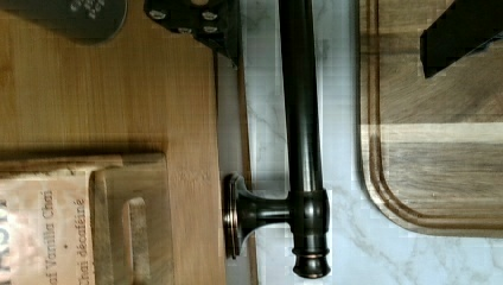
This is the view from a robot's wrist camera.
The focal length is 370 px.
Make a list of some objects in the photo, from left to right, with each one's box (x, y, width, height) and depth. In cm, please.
- wooden cutting board: [0, 1, 225, 284], 19.5 cm
- dark gray metal object: [223, 0, 107, 278], 23.0 cm
- wooden cutting board: [359, 0, 144, 236], 28.7 cm

